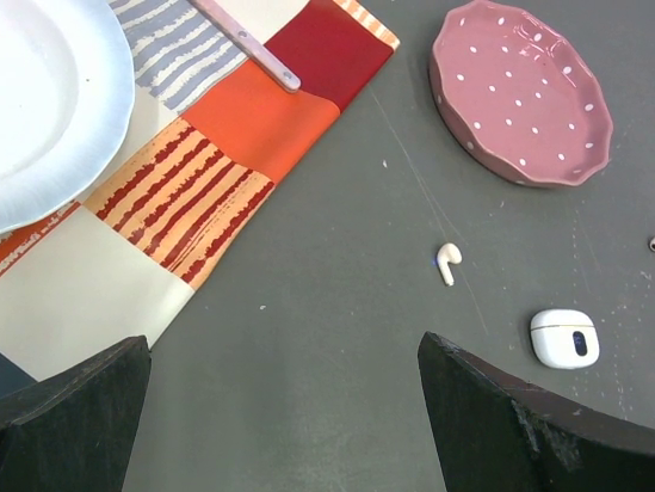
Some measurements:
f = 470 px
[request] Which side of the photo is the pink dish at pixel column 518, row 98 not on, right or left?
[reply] left
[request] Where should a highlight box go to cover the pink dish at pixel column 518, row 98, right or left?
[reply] right
